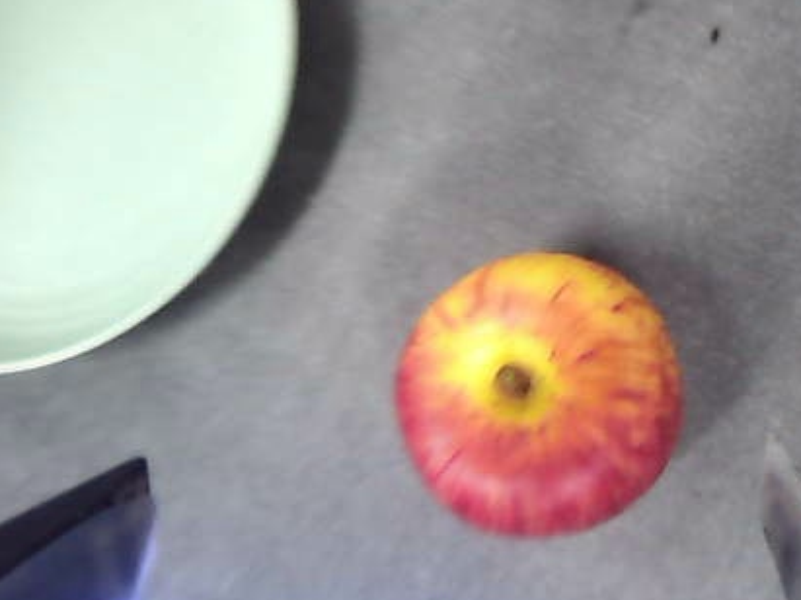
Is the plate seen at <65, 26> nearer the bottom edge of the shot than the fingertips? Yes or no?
No.
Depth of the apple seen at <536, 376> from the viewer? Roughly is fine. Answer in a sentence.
The depth is 21cm.
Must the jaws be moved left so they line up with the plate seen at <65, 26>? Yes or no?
yes
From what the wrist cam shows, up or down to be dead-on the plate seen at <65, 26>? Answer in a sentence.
Go up.
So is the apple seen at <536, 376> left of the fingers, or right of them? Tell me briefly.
Going by the photo, right.
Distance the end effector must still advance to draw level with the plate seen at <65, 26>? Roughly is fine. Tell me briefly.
Approximately 21cm.
